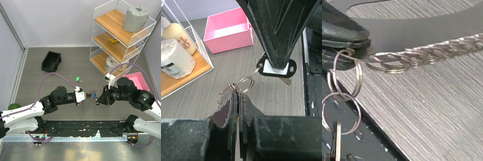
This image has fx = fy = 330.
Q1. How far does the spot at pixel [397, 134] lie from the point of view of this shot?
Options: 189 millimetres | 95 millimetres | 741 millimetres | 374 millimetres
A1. 374 millimetres

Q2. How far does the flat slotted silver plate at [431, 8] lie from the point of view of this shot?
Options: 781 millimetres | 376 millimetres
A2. 376 millimetres

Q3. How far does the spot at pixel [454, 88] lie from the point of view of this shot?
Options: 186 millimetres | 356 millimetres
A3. 356 millimetres

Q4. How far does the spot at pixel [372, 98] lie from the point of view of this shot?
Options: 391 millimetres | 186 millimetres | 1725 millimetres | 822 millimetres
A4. 391 millimetres

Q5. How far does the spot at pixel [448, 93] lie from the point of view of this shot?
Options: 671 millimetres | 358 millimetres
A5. 358 millimetres

